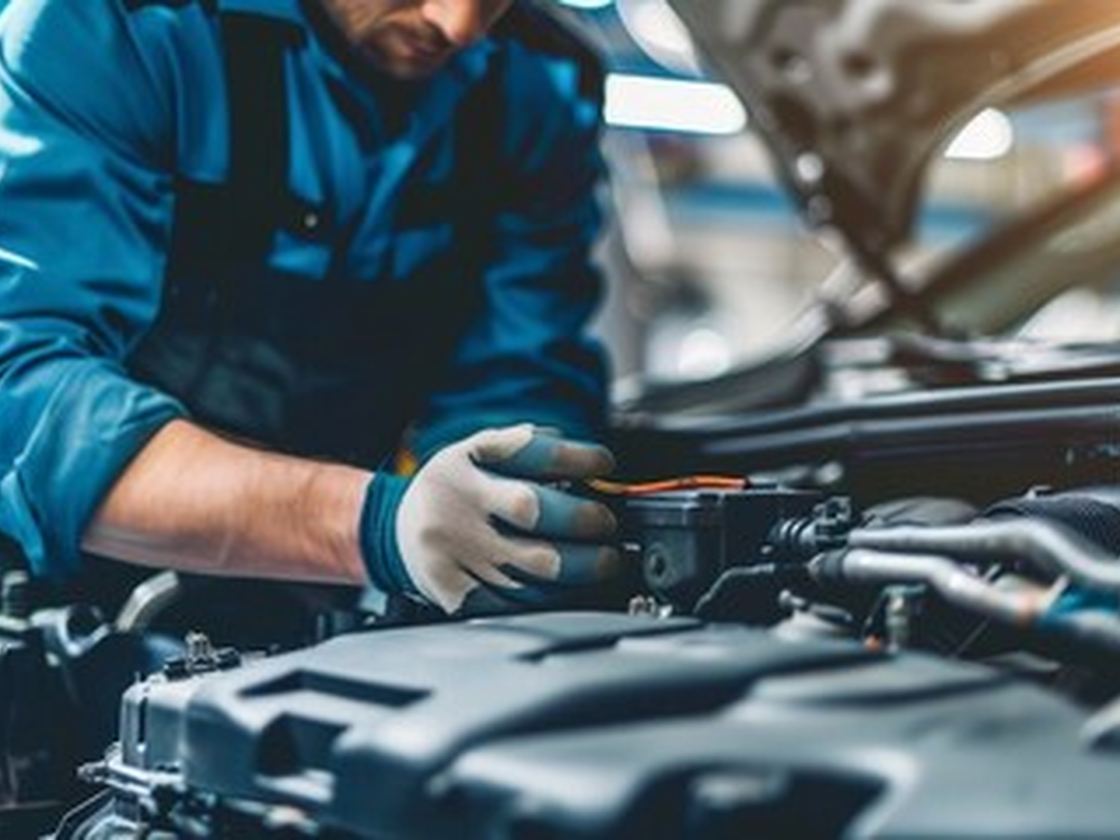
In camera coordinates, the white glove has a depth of 1.9 meters.
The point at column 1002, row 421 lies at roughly 2.0 meters from the camera.
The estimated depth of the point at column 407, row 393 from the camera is 2.5 meters.
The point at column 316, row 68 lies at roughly 2.3 meters from the camera.
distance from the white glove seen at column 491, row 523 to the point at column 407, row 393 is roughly 0.6 meters
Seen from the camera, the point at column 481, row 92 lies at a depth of 2.4 meters.
